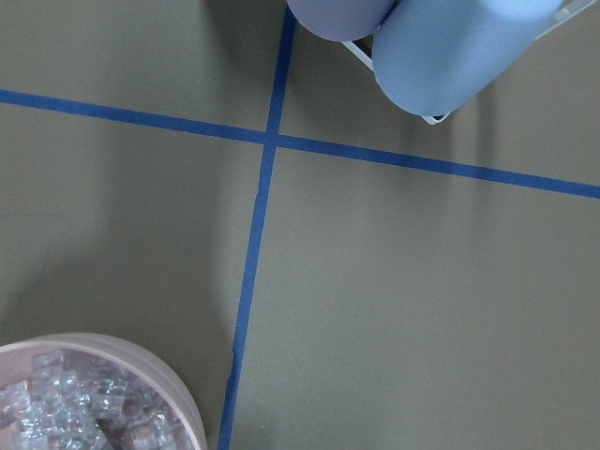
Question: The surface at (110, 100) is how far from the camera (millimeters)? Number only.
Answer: 350

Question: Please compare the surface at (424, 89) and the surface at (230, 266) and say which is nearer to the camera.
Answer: surface at (424, 89)

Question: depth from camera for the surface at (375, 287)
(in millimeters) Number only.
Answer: 367

